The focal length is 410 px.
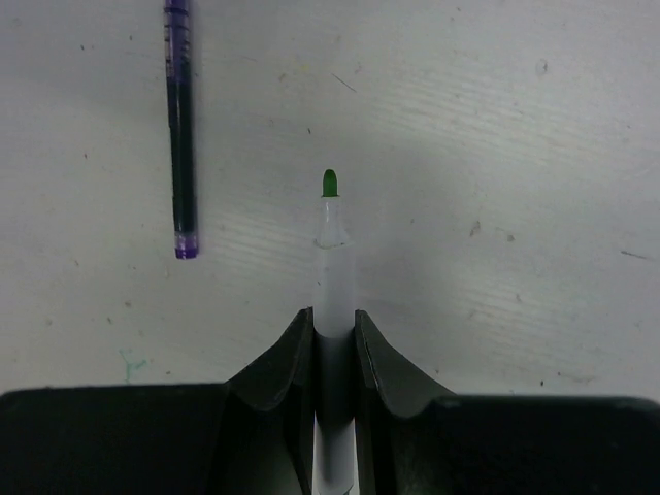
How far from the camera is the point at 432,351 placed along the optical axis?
7.26 inches

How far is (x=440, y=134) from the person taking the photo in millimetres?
163

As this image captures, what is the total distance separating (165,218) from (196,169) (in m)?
0.028

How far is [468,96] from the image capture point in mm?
158

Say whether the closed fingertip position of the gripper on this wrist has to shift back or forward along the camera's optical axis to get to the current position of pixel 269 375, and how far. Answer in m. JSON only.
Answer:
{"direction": "back", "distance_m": 0.063}

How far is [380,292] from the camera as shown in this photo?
18.2cm

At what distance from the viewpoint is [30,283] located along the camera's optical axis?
8.28 inches

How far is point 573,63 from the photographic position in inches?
5.89

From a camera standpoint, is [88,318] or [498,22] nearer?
[498,22]

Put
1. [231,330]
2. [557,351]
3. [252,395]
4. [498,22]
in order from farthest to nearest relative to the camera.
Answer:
1. [231,330]
2. [557,351]
3. [498,22]
4. [252,395]

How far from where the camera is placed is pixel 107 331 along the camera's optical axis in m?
0.210

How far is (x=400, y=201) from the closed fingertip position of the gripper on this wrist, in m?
0.053

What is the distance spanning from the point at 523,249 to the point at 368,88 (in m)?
0.092

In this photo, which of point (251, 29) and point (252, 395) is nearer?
point (252, 395)

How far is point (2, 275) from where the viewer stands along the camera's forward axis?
0.696ft

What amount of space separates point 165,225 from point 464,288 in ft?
0.459

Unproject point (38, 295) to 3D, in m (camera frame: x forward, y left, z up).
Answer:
(0.211, 0.158, -0.022)

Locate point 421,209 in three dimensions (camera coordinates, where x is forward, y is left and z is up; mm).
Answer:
(171, -35, 19)

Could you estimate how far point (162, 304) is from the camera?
0.659 feet

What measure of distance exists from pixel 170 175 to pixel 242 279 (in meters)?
0.058

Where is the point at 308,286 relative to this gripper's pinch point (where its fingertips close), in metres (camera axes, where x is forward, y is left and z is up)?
(0.037, 0.012, 0.003)

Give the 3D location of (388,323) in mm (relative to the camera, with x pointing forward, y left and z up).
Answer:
(185, -23, -31)

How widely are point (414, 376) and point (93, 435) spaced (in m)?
0.067

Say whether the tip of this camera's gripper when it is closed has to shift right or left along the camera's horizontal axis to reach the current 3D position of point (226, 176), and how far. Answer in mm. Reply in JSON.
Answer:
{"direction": "left", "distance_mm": 48}

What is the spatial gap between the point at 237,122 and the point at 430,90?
0.267 ft

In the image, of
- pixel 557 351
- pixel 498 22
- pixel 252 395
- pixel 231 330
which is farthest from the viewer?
pixel 231 330
